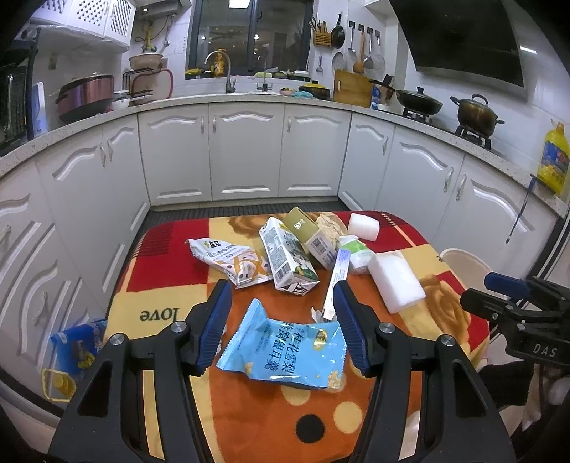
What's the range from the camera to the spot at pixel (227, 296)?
109 millimeters

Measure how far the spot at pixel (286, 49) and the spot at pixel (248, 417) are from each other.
2212 millimeters

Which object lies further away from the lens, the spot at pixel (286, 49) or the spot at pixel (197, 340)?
the spot at pixel (286, 49)

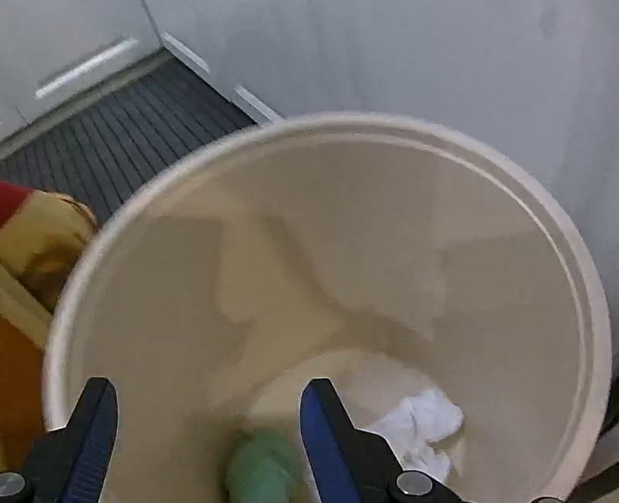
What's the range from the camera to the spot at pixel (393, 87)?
469 millimeters

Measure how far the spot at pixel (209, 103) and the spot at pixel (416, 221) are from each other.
949 millimeters

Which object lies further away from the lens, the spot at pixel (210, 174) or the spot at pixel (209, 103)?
the spot at pixel (209, 103)

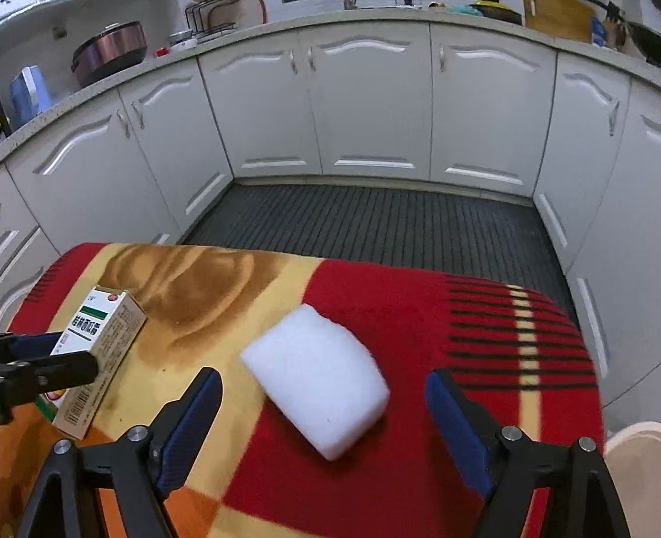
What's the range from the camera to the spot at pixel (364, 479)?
101 millimeters

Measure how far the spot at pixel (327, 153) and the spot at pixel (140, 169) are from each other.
739 millimeters

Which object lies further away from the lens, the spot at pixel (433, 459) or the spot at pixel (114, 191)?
the spot at pixel (114, 191)

